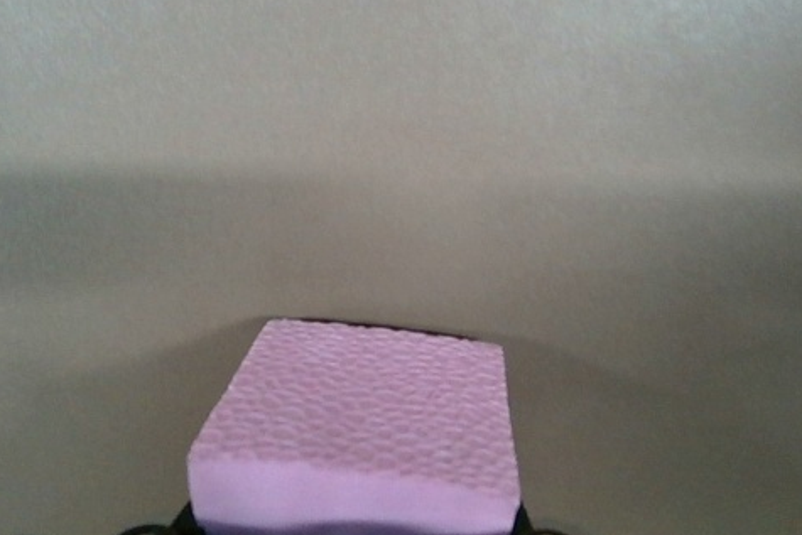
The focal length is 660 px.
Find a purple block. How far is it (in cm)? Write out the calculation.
Location: (357, 485)
Opposite edges: (191, 487), (517, 487)
Size in pixels = 517 - 191 = 326 px
Actual size: about 5.7 cm
Distance = focal length * actual size / size in pixels = 660 * 5.7 / 326 = 11.5 cm
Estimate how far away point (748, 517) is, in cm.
19.4
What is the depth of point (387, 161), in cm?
16.5
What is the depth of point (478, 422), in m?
0.131
